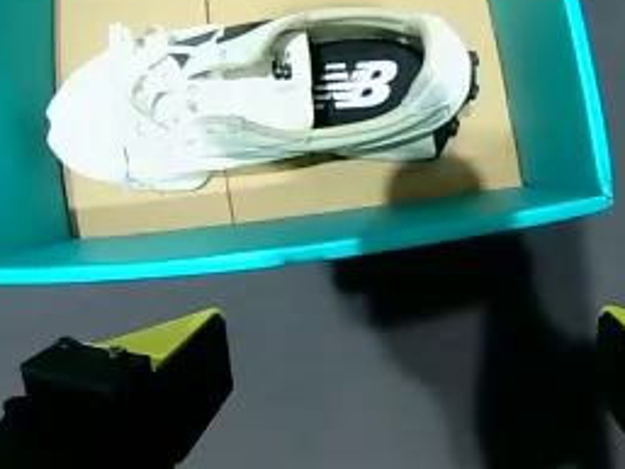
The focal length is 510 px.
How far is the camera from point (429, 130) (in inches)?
10.41

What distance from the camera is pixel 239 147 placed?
273mm

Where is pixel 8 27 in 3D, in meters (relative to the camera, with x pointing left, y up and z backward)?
(0.238, 0.137, -0.319)

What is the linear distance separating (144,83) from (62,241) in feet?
0.533

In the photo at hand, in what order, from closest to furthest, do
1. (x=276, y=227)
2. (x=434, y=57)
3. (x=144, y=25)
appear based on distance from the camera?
(x=434, y=57), (x=276, y=227), (x=144, y=25)

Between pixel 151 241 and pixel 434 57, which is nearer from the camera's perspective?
pixel 434 57

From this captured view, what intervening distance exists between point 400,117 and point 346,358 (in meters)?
0.201

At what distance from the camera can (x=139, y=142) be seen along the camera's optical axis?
0.975 ft

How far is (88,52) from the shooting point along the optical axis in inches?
14.75

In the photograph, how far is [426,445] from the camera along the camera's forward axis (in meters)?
0.385

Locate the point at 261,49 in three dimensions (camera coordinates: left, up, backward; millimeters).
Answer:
(30, 97, -264)

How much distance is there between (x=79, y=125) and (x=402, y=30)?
0.713 feet

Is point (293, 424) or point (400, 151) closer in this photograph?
point (400, 151)

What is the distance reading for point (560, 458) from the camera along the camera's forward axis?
1.231ft

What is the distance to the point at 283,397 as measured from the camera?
0.393 m

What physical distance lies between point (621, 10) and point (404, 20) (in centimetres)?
21.5

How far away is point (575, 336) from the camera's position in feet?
1.182

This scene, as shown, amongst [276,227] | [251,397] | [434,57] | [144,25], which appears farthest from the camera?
[251,397]

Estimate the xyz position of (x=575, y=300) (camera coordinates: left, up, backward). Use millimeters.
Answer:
(-196, -57, -357)

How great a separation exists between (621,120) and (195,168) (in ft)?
1.013

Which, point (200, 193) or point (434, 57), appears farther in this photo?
point (200, 193)

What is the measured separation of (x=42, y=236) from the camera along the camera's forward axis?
0.358m

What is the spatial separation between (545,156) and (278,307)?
0.217 m
